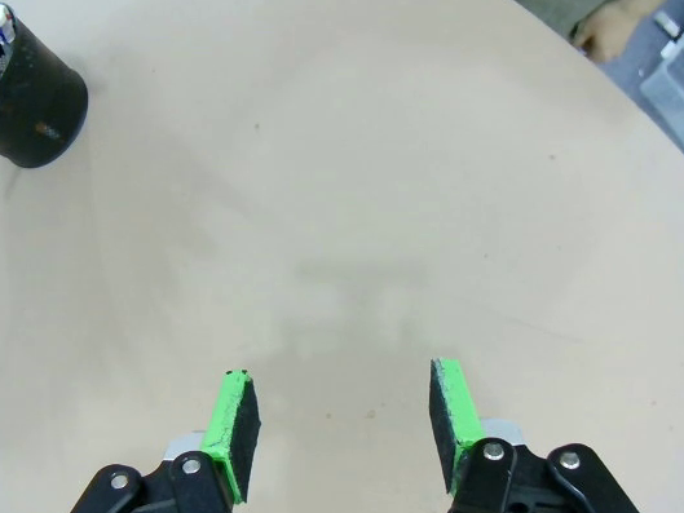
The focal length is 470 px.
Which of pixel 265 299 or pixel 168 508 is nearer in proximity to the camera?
pixel 168 508

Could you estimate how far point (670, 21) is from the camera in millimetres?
1292

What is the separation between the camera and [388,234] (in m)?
0.285

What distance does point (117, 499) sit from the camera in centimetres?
8.3

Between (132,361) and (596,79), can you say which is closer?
(132,361)

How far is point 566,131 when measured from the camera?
29.6cm

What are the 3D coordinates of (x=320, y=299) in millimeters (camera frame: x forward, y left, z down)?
(280, 13, 25)

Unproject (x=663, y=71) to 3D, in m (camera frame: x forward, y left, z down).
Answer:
(1.277, -1.121, -0.663)

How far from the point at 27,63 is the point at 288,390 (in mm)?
249

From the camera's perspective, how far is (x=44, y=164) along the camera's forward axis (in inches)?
11.06

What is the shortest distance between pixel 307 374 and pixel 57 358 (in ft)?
0.559

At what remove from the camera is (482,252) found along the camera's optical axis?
0.939 feet

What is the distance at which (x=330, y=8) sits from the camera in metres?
0.299

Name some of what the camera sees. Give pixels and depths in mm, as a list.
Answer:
- pen holder (17, 88): 206 mm

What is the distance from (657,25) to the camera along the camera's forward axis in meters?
1.290

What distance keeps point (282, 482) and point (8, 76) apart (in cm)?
28.9
